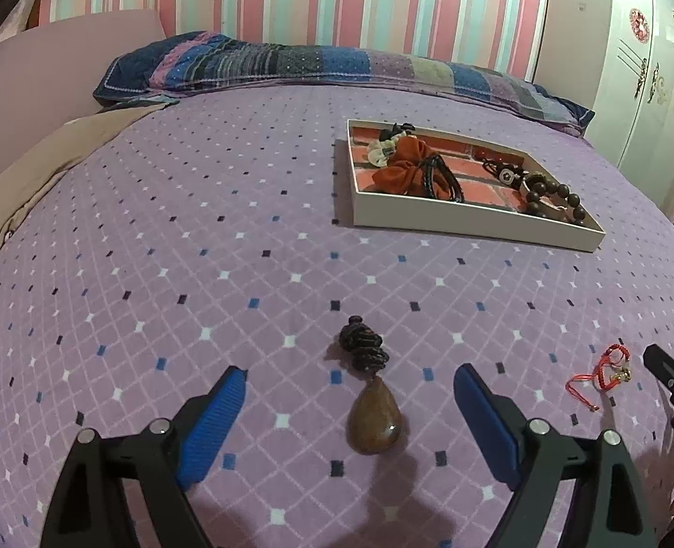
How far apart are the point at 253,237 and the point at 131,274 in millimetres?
112

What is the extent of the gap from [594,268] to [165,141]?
69.9 centimetres

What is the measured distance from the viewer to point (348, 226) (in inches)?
10.15

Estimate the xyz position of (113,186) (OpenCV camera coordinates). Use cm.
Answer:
(-32.6, -13.1, 31.7)

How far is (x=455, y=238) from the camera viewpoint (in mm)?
256

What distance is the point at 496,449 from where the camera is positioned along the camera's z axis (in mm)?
66

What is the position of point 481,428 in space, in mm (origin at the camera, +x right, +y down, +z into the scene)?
(48, 51, 78)

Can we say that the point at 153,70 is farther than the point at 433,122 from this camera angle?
Yes

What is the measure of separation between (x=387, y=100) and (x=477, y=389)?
81.8cm

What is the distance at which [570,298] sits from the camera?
0.208 m

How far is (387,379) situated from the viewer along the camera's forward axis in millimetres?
153

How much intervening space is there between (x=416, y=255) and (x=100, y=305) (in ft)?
0.861

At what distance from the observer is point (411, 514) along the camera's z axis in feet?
0.324

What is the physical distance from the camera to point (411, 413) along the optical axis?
139 mm

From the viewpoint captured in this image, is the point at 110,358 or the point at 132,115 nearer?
the point at 110,358

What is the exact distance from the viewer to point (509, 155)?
422 millimetres

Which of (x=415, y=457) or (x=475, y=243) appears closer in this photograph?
(x=415, y=457)

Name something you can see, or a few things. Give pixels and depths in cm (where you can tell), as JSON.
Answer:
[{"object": "red charm", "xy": [600, 382]}, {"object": "bedspread", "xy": [168, 268], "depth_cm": 20.4}, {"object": "orange scrunchie", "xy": [402, 167], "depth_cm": 29.3}, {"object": "tray", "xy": [465, 223], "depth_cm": 25.2}, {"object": "dark knotted cord", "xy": [364, 346]}, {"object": "pendant", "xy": [374, 422], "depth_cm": 12.4}]
